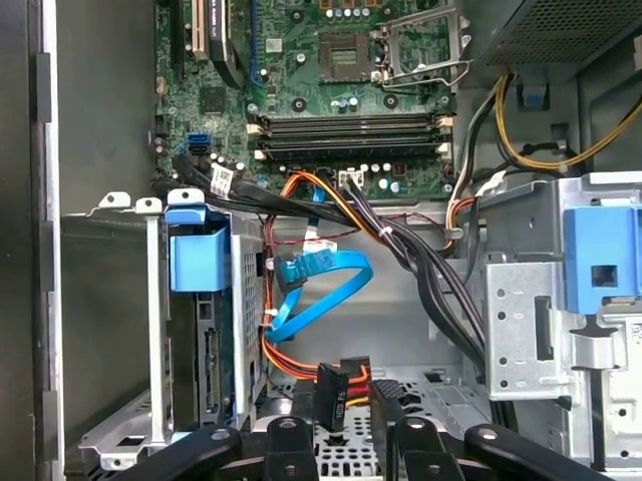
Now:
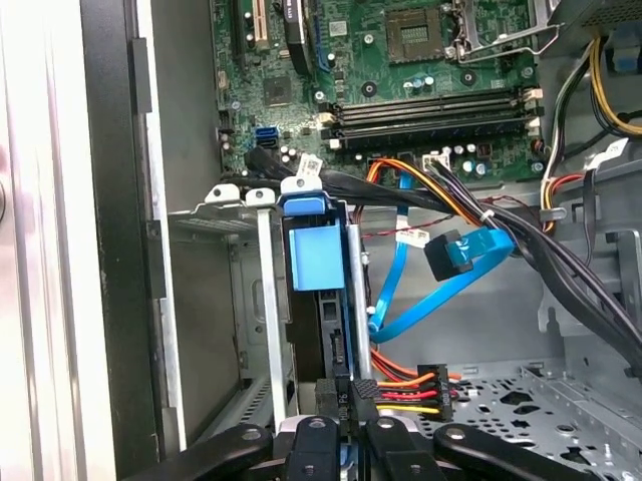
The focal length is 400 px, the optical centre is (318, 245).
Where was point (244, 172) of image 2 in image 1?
[175, 175]
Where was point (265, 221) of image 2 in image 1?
[154, 227]
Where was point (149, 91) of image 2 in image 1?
[50, 103]
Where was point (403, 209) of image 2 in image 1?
[313, 221]
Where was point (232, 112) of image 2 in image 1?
[168, 117]
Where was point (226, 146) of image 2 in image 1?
[159, 149]
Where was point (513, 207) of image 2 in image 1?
[423, 224]
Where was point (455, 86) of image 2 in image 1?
[379, 108]
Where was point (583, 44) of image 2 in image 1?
[495, 79]
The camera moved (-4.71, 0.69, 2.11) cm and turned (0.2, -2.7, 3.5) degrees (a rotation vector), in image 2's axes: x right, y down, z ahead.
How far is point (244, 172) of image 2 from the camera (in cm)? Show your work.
Same point in image 1: (175, 175)
Lens distortion: small
With the camera's turn undone = (175, 175) rotated by (-0.2, 2.7, -3.5) degrees = (192, 186)
Disparity in x = 192 - 244 = -52 px
Pixels from centre = 192 - 318 = -126 px
Depth = (focal length * move right - pixels from centre * move ahead) / disparity = (400 * (-4.71) - (-126) * 2.11) / (-52) = (-1884 - (-265.86)) / (-52) = -1618.14 / (-52) = 31.1 cm
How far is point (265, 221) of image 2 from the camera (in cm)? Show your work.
Same point in image 1: (154, 227)
Lens distortion: small
With the camera's turn undone = (154, 227) rotated by (-0.2, 2.7, -3.5) degrees = (175, 238)
Disparity in x = 175 - 265 = -90 px
Pixels from centre = 175 - 318 = -143 px
Depth = (focal length * move right - pixels from centre * move ahead) / disparity = (400 * (-4.71) - (-143) * 2.11) / (-90) = (-1884 - (-301.73)) / (-90) = -1582.27 / (-90) = 17.6 cm
